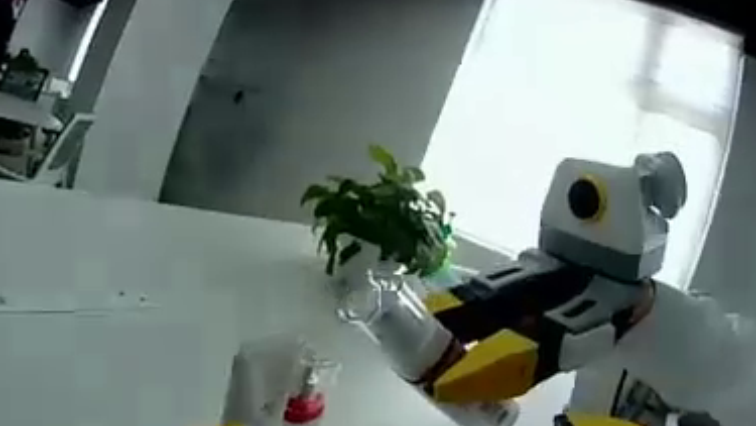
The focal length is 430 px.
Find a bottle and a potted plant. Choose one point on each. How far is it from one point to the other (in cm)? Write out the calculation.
Bottle: at (382, 305), depth ≈ 15.8 cm
Potted plant: at (386, 215), depth ≈ 102.6 cm
Gap across the image ≈ 6.5 cm
Depth gap = 102.6 − 15.8 = 86.8 cm
Total distance = √(gap across the image² + depth gap²) = √(6.5² + 86.8²) = 87.0 cm
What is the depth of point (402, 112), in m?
2.807
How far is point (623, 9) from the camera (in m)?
2.276
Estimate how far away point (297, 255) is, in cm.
118.0
